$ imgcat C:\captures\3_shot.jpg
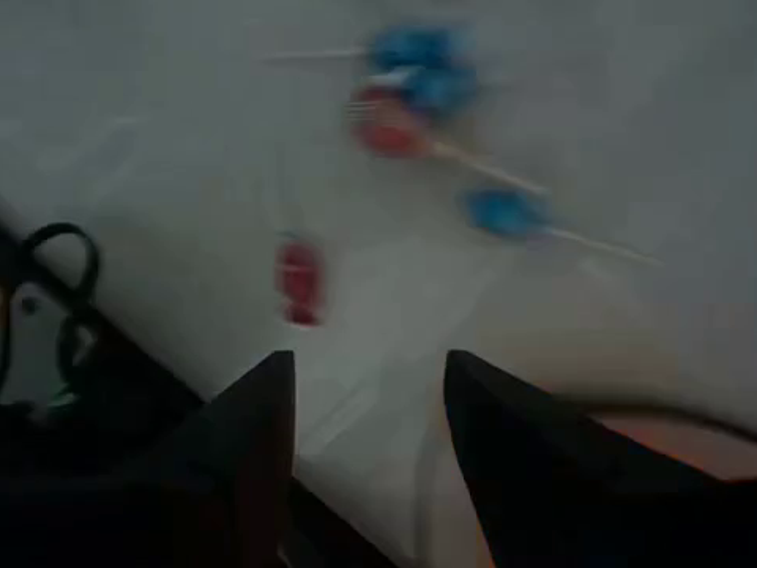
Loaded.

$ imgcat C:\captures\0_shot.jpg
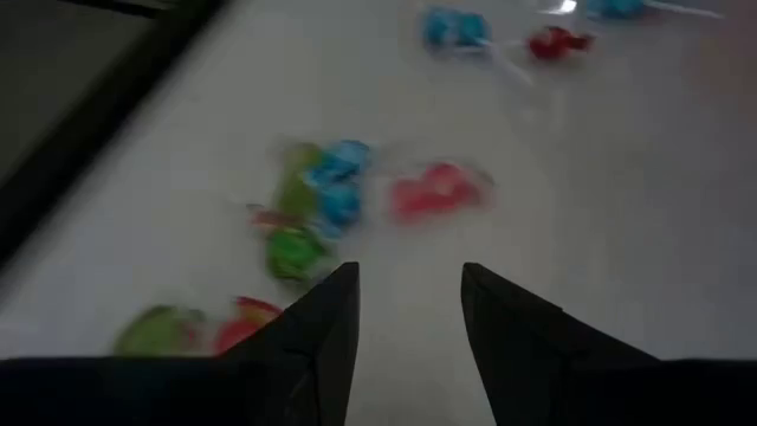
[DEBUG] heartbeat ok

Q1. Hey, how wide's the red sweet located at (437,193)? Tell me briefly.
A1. Just about 2.6cm.

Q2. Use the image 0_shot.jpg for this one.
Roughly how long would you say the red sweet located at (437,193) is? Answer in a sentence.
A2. It's 4.6cm long.

